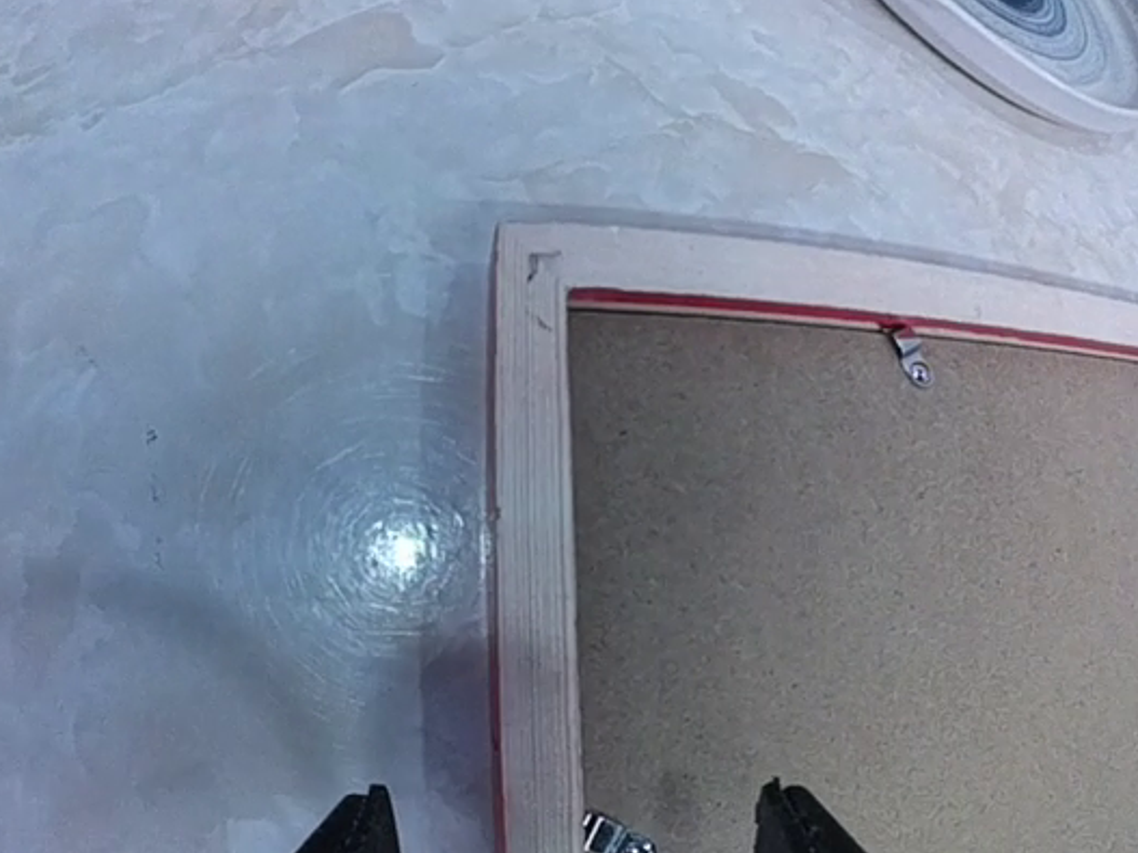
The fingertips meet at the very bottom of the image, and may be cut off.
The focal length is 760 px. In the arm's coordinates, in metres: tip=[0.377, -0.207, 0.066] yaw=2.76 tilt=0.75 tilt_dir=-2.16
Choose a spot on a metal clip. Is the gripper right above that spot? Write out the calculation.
Metal clip: pixel (610, 838)
Spot straight below the gripper: (533, 785)
Error right in the image ≈ 0.016 m
Error up in the image ≈ -0.014 m
Image right, in the arm's axes = (cos(yaw), sin(yaw)) = (cos(2.76), sin(2.76)) = (-0.928, 0.372)
Image up, in the arm's axes = (-sin(yaw), cos(yaw)) = (-0.372, -0.928)
Move = error right × image right + error up × image up = 0.016 × (-0.928, 0.372) + (-0.014) × (-0.372, -0.928) = (-0.010, 0.019) m
New position = tip + move = (0.377, -0.207) + (-0.010, 0.019) = (0.367, -0.188) m
Length of the move = √((-0.010)² + 0.019²) = 0.021 m
Lined up (within 0.02 m)? 0.021 ≥ 0.02, so no
